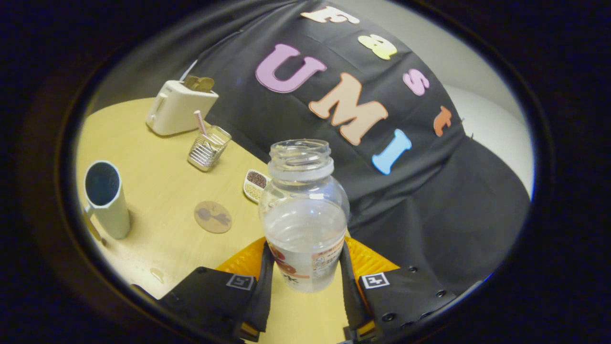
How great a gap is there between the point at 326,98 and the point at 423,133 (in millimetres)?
696

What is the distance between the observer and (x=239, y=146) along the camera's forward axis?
58.7 centimetres

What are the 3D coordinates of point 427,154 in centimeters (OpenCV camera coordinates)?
(83.3, -19.0, 85.8)

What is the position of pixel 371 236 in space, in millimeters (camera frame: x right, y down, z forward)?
(453, 484, 1005)

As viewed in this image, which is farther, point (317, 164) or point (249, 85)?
point (249, 85)

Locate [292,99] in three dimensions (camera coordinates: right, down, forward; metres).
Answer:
(-0.078, -0.430, 0.660)

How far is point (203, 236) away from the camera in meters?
0.227

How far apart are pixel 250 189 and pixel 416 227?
40.84 inches

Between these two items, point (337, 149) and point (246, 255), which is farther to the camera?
point (337, 149)

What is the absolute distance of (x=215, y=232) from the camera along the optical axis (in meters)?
0.251

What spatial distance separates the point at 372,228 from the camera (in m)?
1.037

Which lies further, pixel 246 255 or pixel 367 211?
pixel 367 211

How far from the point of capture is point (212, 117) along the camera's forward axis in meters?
0.653

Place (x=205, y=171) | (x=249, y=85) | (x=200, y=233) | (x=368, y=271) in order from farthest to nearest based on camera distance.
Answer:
(x=249, y=85) → (x=205, y=171) → (x=200, y=233) → (x=368, y=271)

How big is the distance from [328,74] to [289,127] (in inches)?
15.02

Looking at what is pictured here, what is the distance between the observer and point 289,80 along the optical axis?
61.0cm

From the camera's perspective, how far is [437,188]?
0.845 metres

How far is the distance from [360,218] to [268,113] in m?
0.921

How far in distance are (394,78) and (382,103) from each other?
0.241 meters

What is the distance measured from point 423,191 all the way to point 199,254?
124.9cm

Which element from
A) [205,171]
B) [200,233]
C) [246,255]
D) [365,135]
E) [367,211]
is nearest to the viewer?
[246,255]

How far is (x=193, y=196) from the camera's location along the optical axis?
0.277 metres

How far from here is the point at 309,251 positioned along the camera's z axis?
0.088m
